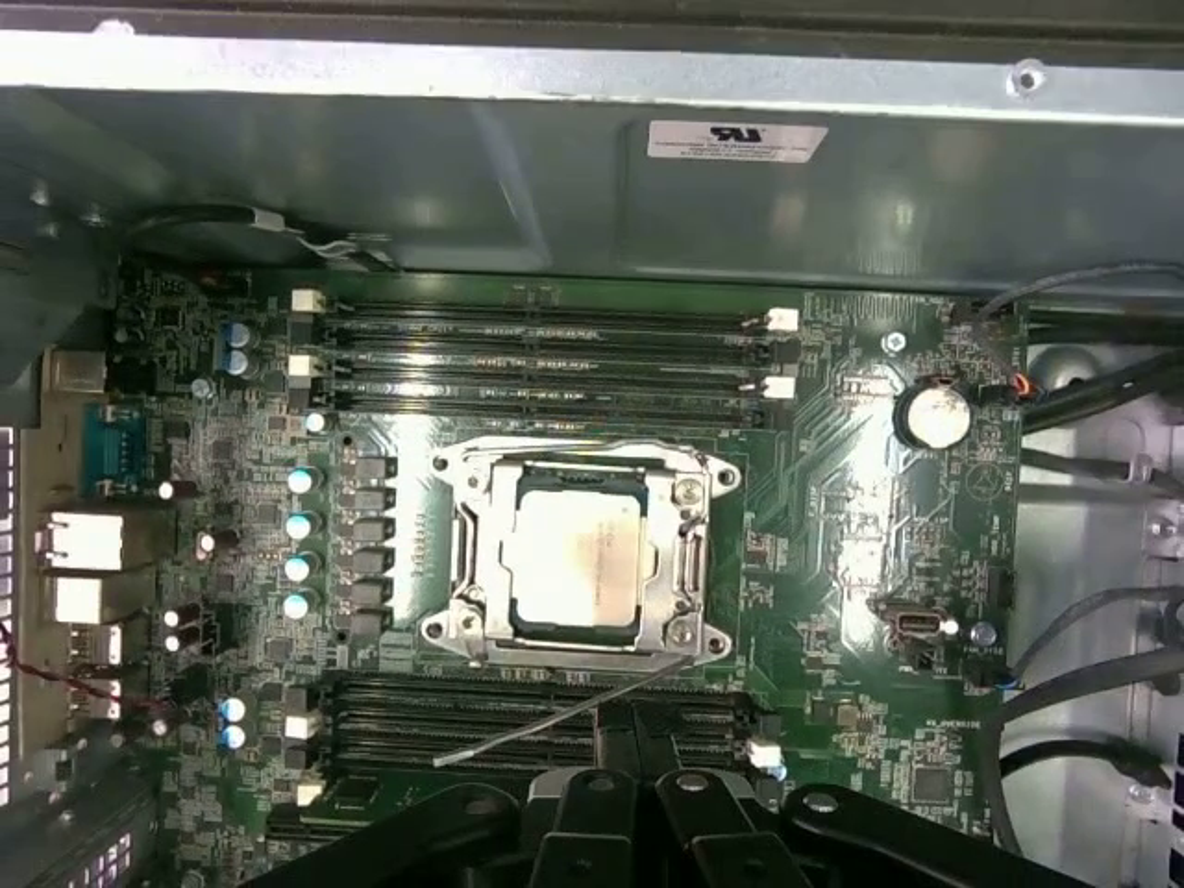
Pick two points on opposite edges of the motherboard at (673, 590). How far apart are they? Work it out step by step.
Actual span ≈ 28.8 cm
Opposite edges: (156, 576), (1008, 600)
Span in the image = √((1008 − 156)² + (600 − 576)²) = 852 px
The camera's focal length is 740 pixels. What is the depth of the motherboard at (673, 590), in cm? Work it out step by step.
Distance = focal length × actual span / span in the image = 740 × 28.8 / 852 = 25.0 cm
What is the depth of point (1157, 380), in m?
0.244
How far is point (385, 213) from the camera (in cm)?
19.6
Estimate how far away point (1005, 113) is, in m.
0.092
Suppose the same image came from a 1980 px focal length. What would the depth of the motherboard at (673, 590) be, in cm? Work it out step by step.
Distance = focal length × actual span / span in the image = 1980 × 28.8 / 852 = 66.9 cm
